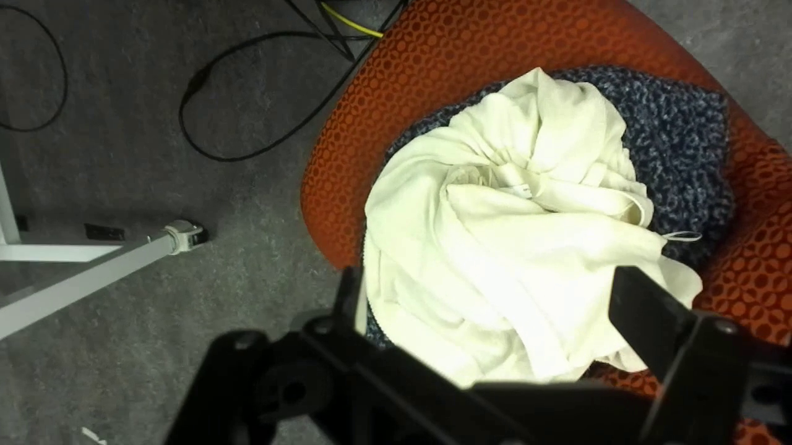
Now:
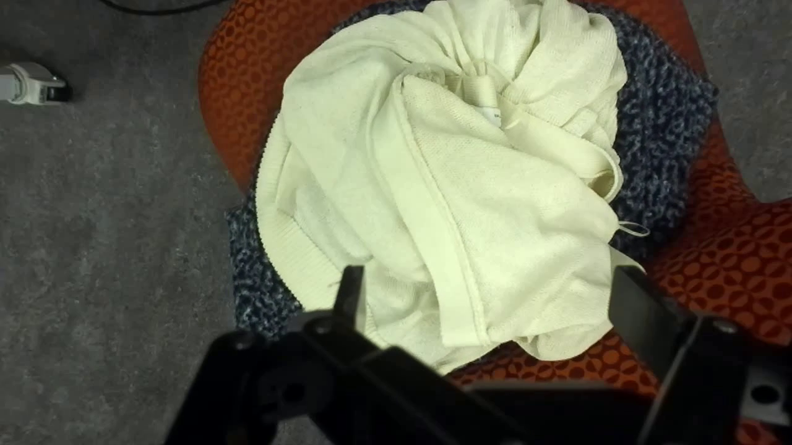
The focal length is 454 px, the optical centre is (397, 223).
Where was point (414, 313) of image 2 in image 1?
[510, 356]
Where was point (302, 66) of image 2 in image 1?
[374, 191]
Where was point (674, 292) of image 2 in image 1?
[729, 287]
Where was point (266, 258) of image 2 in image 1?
[386, 337]
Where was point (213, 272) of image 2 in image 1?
hidden
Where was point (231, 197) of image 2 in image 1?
hidden
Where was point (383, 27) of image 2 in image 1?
[423, 146]
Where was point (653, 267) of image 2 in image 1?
[709, 267]
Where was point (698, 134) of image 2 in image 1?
[717, 140]
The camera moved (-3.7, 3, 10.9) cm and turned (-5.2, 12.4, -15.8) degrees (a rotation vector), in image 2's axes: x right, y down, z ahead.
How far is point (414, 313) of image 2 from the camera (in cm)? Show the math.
Match in image 1: (510, 356)
Lens distortion: small
With the camera's turn undone = (510, 356) rotated by (5.2, -12.4, 15.8) degrees = (376, 322)
Parallax in x = 376 - 414 = -38 px
Pixels from centre = 376 - 397 = -21 px
Depth = (focal length * move right - pixels from centre * move ahead) / parallax = (454 * (-3.7) - (-21) * 10.9) / (-38) = (-1679.8 - (-228.9)) / (-38) = -1450.9 / (-38) = 38.2 cm
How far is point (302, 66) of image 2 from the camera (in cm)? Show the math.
Match in image 1: (374, 191)
Lens distortion: small
With the camera's turn undone = (374, 191) rotated by (5.2, -12.4, 15.8) degrees = (289, 129)
Parallax in y = 129 - 66 = 63 px
Pixels from centre = 129 - 223 = -94 px
Depth = (focal length * move down - pixels from centre * move ahead) / parallax = (454 * 3 - (-94) * 10.9) / 63 = (1362 - (-1024.6)) / 63 = 2386.6 / 63 = 37.9 cm
